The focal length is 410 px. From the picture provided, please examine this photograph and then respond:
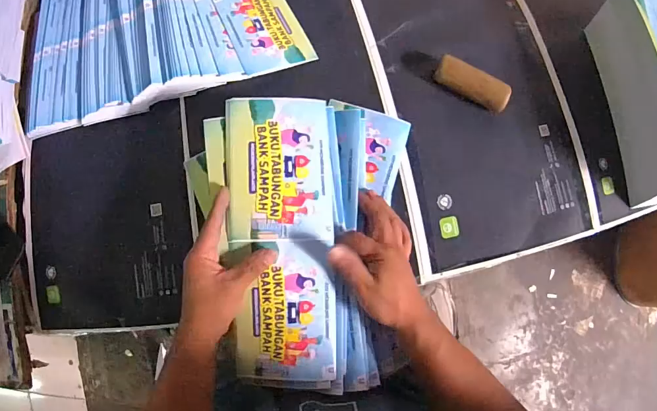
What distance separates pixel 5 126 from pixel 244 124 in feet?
1.33

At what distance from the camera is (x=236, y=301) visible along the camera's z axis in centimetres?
40.3

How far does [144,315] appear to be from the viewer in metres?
0.49

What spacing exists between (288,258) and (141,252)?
0.735 ft

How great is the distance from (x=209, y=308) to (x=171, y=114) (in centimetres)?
29.7

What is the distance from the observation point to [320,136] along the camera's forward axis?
443 millimetres

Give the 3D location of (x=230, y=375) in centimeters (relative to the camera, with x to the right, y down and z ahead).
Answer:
(-10.5, 19.3, 42.0)

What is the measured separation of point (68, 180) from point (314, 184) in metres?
0.38

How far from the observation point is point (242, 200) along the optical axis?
0.41 m

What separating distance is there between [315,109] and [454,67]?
213 mm

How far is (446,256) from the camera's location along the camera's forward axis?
509mm

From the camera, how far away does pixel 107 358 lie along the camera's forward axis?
1.23m

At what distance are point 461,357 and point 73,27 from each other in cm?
74.3

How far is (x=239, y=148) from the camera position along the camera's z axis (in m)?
0.42

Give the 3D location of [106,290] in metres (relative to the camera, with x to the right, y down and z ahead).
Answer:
(-0.302, 0.121, 0.492)

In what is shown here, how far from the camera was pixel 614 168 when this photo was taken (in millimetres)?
530

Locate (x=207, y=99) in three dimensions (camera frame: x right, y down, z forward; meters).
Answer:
(-0.171, -0.152, 0.548)

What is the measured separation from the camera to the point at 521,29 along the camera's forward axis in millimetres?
554
